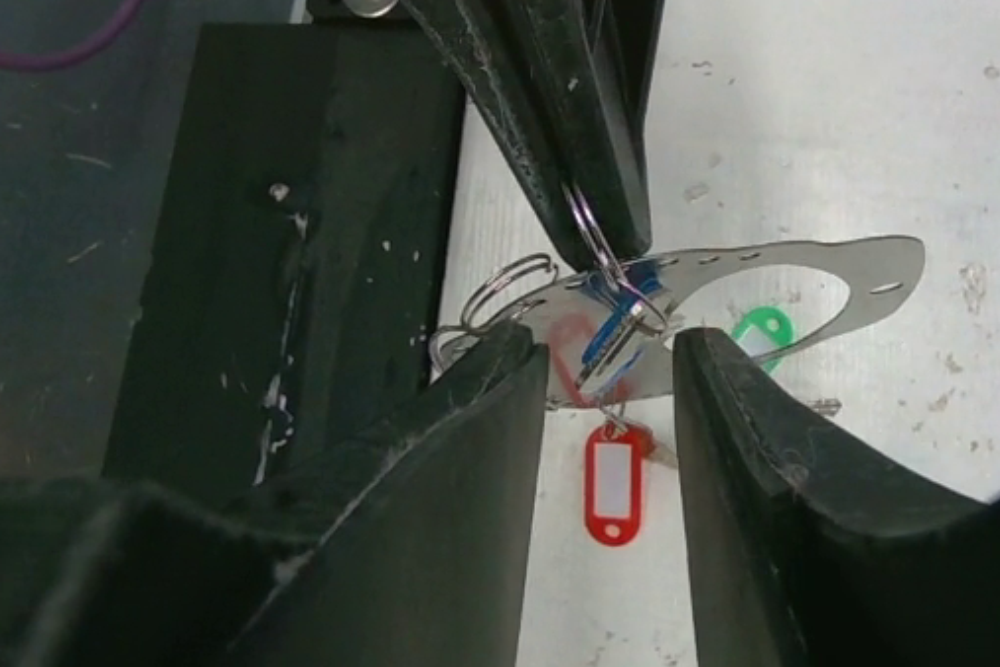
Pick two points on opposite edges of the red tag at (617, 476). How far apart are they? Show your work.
True size ≈ 4.5 cm
Edges: (612, 545), (621, 429)
Size in the image = √((621 - 612)² + (545 - 429)²) = 116 px
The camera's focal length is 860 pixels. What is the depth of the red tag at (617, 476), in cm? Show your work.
Depth = focal length · true size / size in the image = 860 · 4.5 / 116 = 33.4 cm
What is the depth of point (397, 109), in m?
0.400
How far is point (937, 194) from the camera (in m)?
0.371
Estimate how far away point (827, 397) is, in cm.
34.9
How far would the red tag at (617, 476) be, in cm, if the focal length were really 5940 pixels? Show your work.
Depth = focal length · true size / size in the image = 5940 · 4.5 / 116 = 230.4 cm
